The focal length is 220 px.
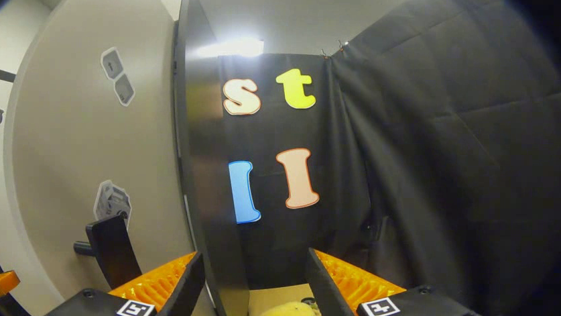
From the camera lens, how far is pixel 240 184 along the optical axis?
2.692 feet

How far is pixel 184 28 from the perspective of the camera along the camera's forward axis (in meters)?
0.289

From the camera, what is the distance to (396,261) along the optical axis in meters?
0.715

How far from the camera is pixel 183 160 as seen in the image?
28.0 centimetres

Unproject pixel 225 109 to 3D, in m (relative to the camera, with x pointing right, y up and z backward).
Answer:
(-0.237, 0.247, -0.897)

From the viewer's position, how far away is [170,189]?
10.20 inches

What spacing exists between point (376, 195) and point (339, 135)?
0.391 meters

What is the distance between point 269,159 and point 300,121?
0.285 meters

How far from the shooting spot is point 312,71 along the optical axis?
113.5 centimetres

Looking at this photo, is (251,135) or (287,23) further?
(287,23)

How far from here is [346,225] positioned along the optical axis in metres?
0.988

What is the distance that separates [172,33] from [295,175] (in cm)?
81.8

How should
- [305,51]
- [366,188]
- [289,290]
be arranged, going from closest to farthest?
[289,290]
[366,188]
[305,51]

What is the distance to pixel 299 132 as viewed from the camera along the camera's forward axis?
1.032 meters

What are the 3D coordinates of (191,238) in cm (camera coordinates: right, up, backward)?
(-13.6, -14.3, -29.0)

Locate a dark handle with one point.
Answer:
(109, 248)

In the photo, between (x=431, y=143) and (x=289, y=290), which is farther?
(x=289, y=290)

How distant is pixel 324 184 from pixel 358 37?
88.0 centimetres
